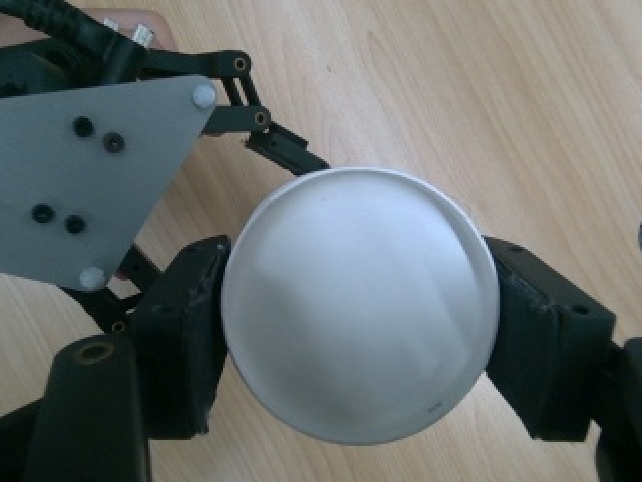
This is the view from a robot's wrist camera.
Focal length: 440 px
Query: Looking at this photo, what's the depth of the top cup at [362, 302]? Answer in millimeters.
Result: 87 millimeters, roughly.
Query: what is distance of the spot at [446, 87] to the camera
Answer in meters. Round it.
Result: It's 0.30 meters away.
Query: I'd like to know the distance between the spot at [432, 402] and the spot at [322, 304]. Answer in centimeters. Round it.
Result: Looks like 3 centimeters.
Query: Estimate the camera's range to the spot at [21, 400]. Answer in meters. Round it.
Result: Its depth is about 0.30 meters.
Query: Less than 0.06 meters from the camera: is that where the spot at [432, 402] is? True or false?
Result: False
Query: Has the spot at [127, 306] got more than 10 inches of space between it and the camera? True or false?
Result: False
